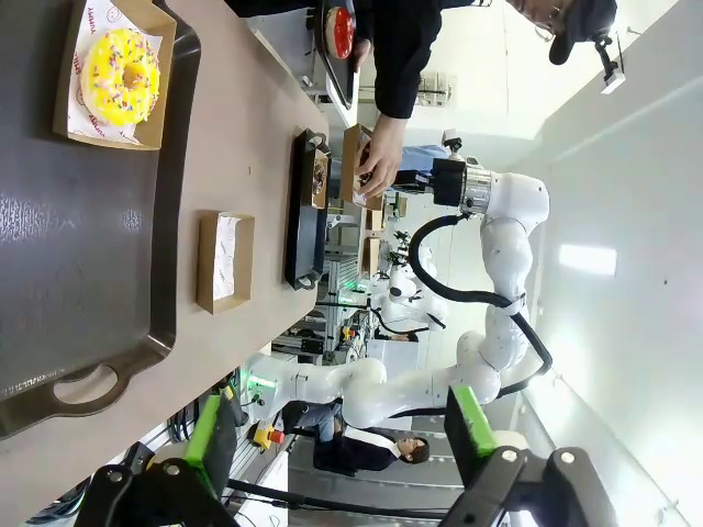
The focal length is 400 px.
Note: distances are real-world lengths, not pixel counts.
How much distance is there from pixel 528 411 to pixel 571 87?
369.8cm

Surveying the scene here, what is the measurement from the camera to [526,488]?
87 millimetres

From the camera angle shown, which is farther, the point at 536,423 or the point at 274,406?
the point at 536,423

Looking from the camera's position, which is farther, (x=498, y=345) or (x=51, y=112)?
(x=498, y=345)

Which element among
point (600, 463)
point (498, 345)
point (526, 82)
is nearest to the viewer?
point (498, 345)

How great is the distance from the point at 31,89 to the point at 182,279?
12.61 inches

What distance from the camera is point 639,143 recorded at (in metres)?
2.105

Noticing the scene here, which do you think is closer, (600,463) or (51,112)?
(51,112)

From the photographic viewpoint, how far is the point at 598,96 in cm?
264.6

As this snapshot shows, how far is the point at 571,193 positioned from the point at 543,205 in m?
3.156

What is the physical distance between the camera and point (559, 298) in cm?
343.2

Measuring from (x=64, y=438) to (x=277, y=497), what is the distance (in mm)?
560

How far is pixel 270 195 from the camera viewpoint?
0.780m

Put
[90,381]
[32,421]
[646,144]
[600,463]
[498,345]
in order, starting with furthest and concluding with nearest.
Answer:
1. [600,463]
2. [646,144]
3. [498,345]
4. [90,381]
5. [32,421]

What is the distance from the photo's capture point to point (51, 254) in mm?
267

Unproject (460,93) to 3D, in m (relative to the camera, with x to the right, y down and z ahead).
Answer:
(1.319, -2.098, 4.332)

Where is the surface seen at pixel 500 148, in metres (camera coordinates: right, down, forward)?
(1.761, -1.415, 4.317)

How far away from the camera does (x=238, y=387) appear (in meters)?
1.004

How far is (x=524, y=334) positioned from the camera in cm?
72.3

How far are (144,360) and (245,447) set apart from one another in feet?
2.747

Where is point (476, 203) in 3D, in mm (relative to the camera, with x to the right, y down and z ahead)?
(230, -120, 700)

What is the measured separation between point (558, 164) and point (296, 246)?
3617 millimetres

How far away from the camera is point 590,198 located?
2.897m
